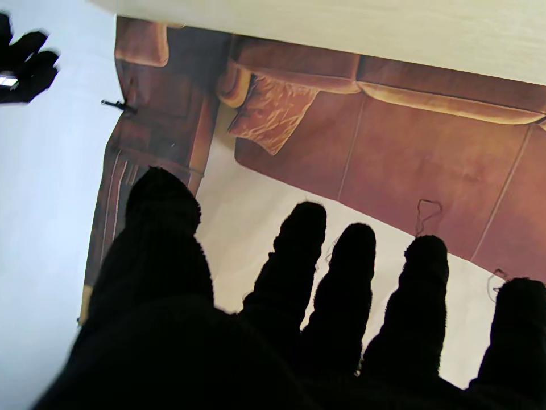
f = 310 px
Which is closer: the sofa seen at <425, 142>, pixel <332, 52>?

The sofa seen at <425, 142>.

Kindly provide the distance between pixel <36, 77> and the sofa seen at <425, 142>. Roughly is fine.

Roughly 672 millimeters.

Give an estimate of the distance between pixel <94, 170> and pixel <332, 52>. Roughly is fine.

Roughly 963 millimeters.

